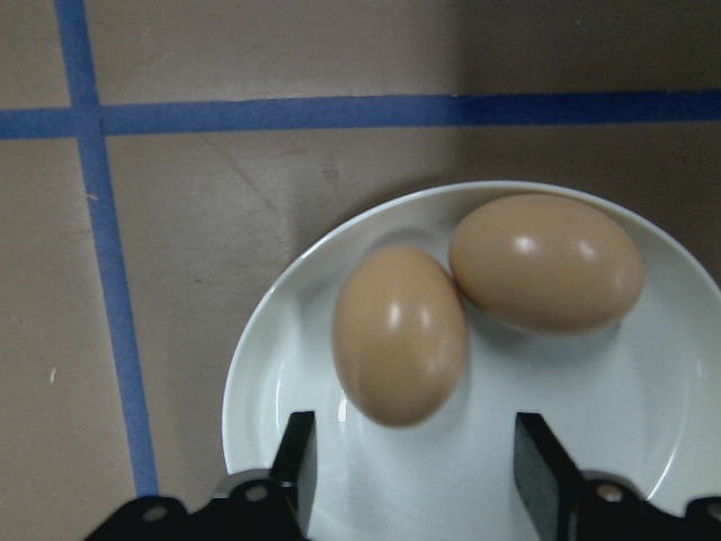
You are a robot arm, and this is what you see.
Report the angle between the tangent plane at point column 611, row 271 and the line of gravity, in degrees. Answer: about 72°
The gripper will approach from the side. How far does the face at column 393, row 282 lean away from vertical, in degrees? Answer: about 46°
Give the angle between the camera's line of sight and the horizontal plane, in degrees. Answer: about 73°
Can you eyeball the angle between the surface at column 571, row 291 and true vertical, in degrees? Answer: about 87°
